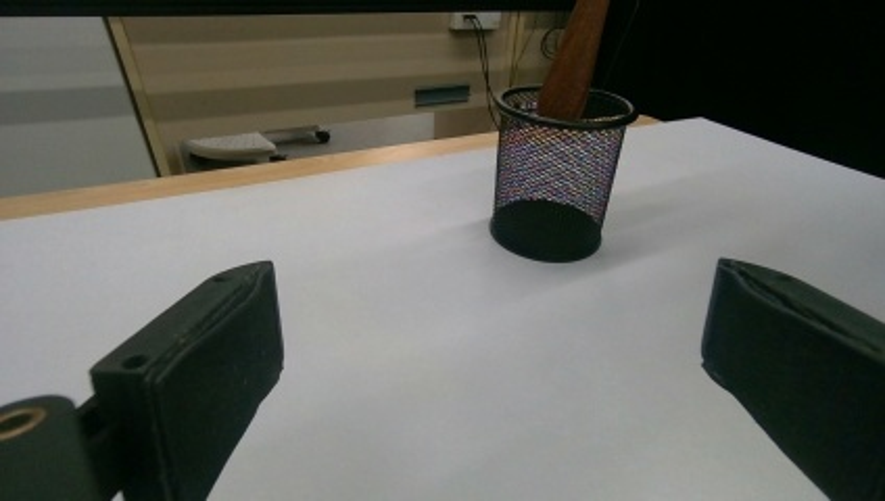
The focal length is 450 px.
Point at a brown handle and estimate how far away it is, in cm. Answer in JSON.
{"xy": [570, 78], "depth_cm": 30.1}
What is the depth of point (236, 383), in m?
0.073
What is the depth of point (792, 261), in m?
0.322
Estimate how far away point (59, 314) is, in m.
0.252
